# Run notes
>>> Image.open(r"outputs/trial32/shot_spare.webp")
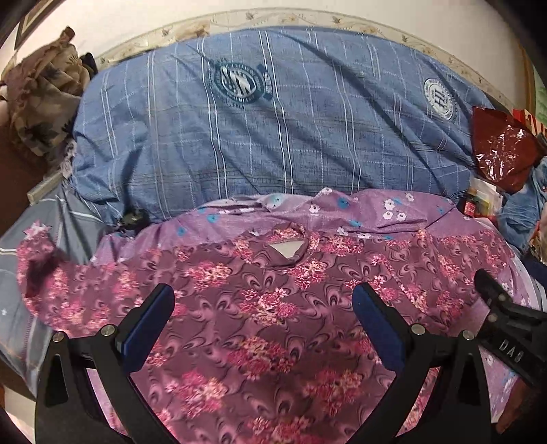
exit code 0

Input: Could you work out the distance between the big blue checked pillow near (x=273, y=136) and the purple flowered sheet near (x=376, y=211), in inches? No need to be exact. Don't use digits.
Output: Ten inches.
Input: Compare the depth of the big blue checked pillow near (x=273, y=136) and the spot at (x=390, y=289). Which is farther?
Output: The big blue checked pillow near (x=273, y=136).
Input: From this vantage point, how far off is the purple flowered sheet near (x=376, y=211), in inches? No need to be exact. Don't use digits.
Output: Fifteen inches.
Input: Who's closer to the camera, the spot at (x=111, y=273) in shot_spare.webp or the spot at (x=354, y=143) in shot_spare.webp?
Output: The spot at (x=111, y=273) in shot_spare.webp.
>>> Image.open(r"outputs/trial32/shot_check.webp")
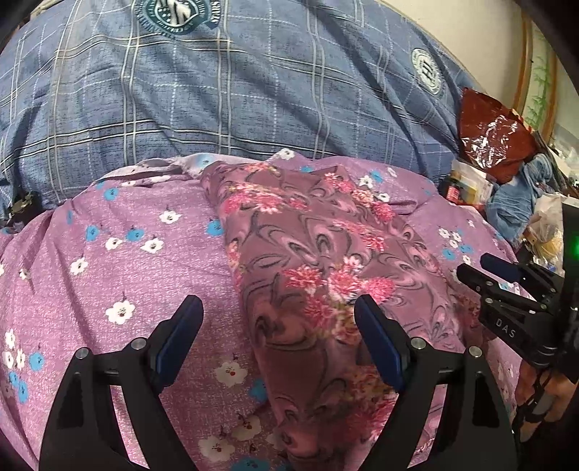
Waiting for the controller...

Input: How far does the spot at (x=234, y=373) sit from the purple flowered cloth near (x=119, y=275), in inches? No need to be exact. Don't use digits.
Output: Five inches.
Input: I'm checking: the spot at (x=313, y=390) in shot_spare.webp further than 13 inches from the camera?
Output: No.
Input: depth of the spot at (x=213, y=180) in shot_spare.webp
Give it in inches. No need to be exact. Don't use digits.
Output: Seventeen inches.
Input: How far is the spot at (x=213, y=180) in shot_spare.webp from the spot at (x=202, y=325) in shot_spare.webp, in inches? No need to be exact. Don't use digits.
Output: Eleven inches.
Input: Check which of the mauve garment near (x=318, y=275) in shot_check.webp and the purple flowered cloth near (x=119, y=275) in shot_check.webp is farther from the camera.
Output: The purple flowered cloth.
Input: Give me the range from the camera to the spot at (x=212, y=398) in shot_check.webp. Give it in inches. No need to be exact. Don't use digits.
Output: Four inches.
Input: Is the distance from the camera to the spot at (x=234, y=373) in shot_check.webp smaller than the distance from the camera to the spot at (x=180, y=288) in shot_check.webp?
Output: Yes.
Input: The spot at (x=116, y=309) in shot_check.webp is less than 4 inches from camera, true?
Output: No.
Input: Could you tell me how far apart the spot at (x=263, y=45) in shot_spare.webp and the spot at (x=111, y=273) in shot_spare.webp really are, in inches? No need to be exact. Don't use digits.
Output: Twenty-two inches.
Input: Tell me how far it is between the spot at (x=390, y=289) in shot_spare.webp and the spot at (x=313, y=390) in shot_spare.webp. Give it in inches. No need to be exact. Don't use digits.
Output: Seven inches.
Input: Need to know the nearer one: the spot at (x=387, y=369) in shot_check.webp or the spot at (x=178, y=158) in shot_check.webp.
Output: The spot at (x=387, y=369) in shot_check.webp.
